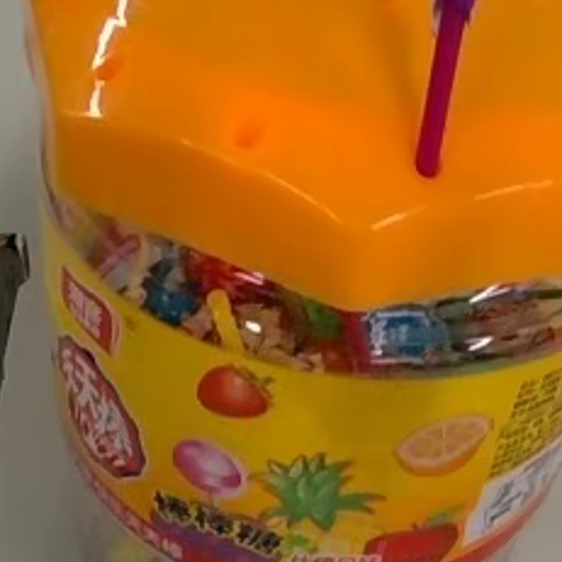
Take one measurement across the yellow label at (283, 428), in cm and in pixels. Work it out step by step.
Actual size ≈ 12.0 cm
Edge pixels: (60, 391), (554, 475)
Size in pixels = √((554 − 60)² + (475 − 391)²) = 501 px
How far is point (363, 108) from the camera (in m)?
0.160
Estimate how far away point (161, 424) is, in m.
0.204
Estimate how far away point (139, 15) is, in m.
0.178
